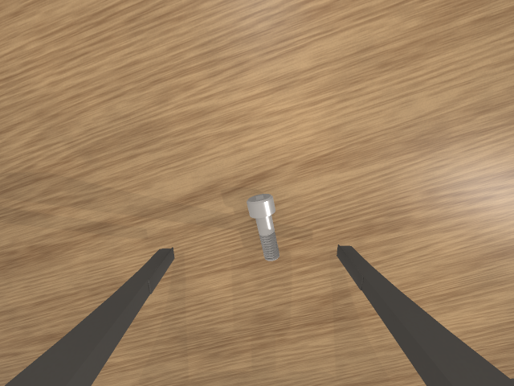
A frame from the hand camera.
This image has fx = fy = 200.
So is the spot at 284,82 left of the fingers, or right of them? Answer in a sentence. In this image, the spot at 284,82 sits on the gripper's right.
How big a vertical shift, in the gripper's frame, aims the gripper at the bolt? Answer in a sentence. Seen from the wrist camera, the bolt sits off the gripper axis vertically, at 1.6 cm up.
If the end effector wanted to touch the spot at 226,53, how should it shift along each of its own axes? Answer in a sentence. My fingers reach the spot at 226,53 once I move 1.5 cm left, 10.6 cm up and 1.6 cm forward.
Give the distance from the end effector fingertips to the spot at 487,114. Answer in a sentence. Distance from the claw tips to the spot at 487,114 is estimated at 14.7 cm.
